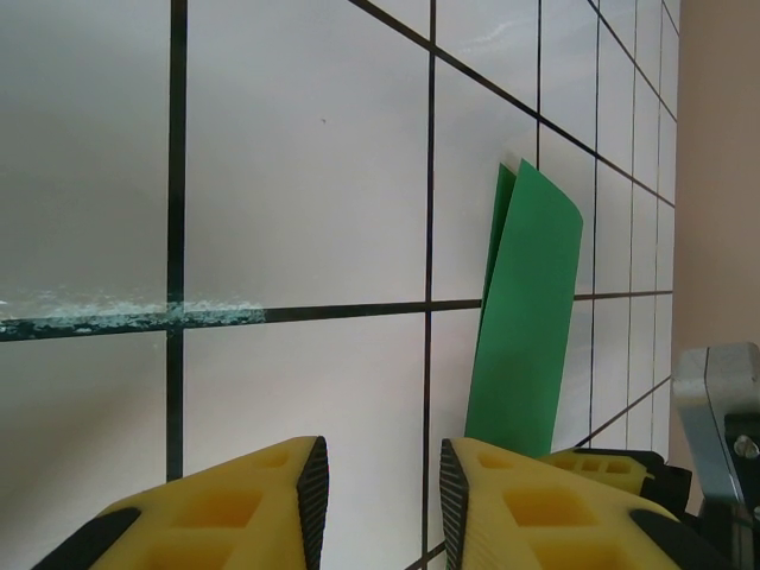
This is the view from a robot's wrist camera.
fingertips to the green paper seen at 537,228: 7.7 in
